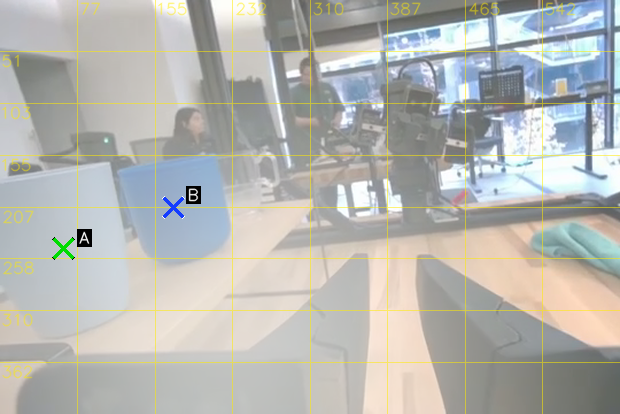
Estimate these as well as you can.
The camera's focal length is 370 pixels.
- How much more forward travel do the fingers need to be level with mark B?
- about 20.4 centimeters
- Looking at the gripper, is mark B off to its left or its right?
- left
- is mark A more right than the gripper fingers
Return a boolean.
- false
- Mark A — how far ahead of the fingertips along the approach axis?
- about 10.0 centimeters
